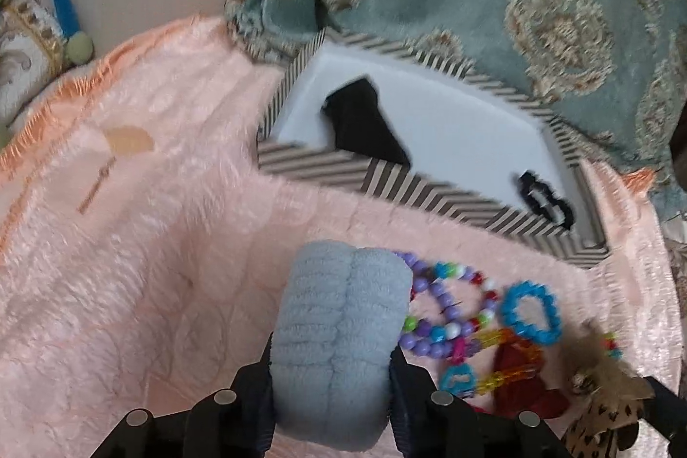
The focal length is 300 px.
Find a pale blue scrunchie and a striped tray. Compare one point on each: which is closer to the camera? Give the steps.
Pale blue scrunchie: pixel (344, 302), depth ≈ 10.2 cm
Striped tray: pixel (358, 173), depth ≈ 19.2 cm
Compare the depths: 10.2 < 19.2
Closer: pale blue scrunchie
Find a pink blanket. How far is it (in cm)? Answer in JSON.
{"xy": [120, 257], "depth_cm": 12.9}
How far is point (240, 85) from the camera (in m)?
0.251
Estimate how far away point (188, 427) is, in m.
0.062
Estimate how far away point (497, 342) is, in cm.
17.1
